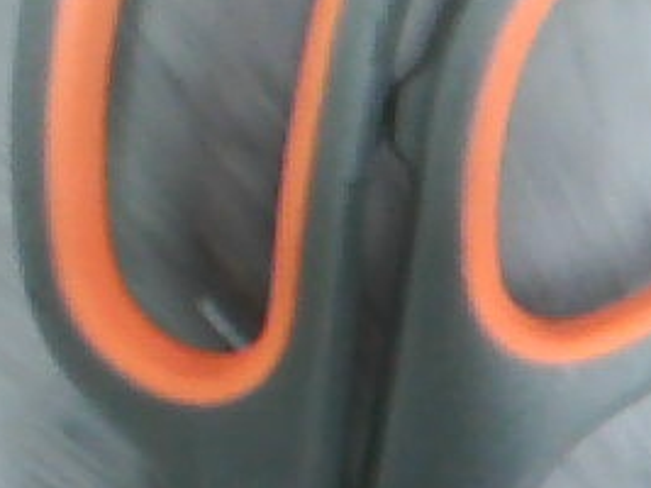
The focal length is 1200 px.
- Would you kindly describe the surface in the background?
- It is a blurry, greyish surface with faint diagonal streaks.
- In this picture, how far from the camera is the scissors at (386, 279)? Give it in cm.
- 11.9 centimetres
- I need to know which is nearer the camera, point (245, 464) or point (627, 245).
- point (245, 464)
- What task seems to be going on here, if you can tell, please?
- Unclear; possibly approaching some scissors
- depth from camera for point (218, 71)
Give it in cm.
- 14.6 centimetres
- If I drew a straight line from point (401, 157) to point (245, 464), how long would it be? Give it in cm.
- 3.2 centimetres
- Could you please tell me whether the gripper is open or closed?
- I can't tell, as no gripper fingers are clearly visible in this photo.
